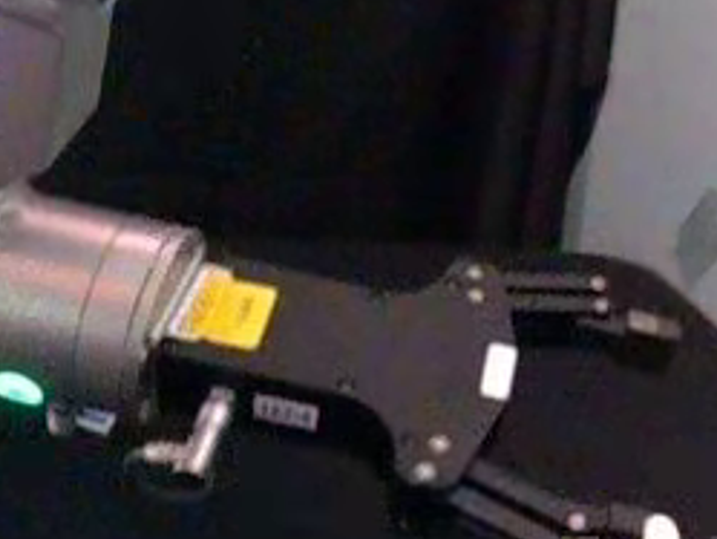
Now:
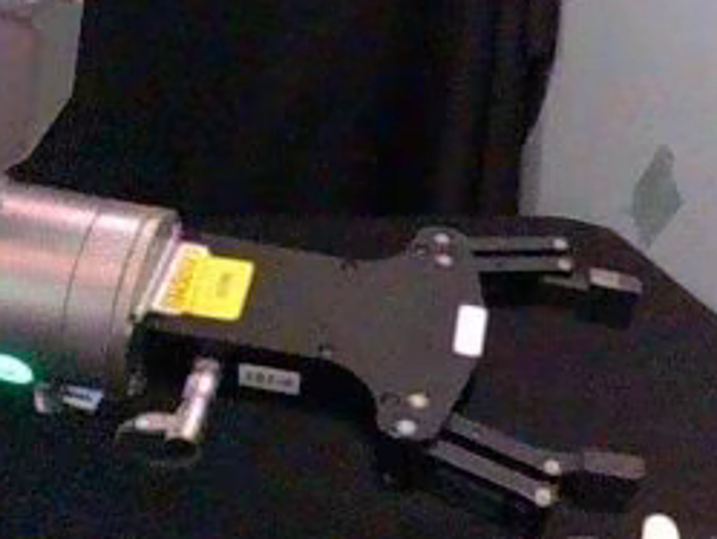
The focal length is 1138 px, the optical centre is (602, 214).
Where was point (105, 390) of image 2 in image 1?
[117, 415]
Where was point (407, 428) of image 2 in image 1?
[427, 472]
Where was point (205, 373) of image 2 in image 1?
[220, 403]
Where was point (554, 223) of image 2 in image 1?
[593, 261]
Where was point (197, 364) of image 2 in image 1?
[212, 393]
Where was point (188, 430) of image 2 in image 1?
[197, 463]
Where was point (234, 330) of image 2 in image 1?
[252, 359]
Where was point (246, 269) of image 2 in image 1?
[268, 295]
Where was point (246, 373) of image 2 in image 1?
[262, 405]
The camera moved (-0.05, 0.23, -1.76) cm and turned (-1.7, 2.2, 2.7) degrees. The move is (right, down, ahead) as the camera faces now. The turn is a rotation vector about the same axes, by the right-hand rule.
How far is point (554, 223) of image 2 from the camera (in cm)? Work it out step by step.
In image 1: (593, 261)
Lens distortion: small
With the camera's turn undone = (593, 261) rotated by (1.7, -2.2, -2.7) degrees = (551, 229)
Parallax in y = 229 − 223 = 6 px, too small to triangulate
Depth ≈ 87.4 cm
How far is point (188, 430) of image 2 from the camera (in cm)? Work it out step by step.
In image 1: (197, 463)
Lens distortion: small
With the camera's turn undone = (197, 463) rotated by (1.7, -2.2, -2.7) degrees = (161, 451)
Parallax in x = 161 − 188 = -27 px
Pixels from centre = 161 − 602 = -441 px
Depth = (focal length × move right − pixels from centre × move ahead) / parallax = (1138 × (-0.05) − (-441) × (-1.76)) / (-27) = (-56.9 − 776.16) / (-27) = -833.06 / (-27) = 30.9 cm
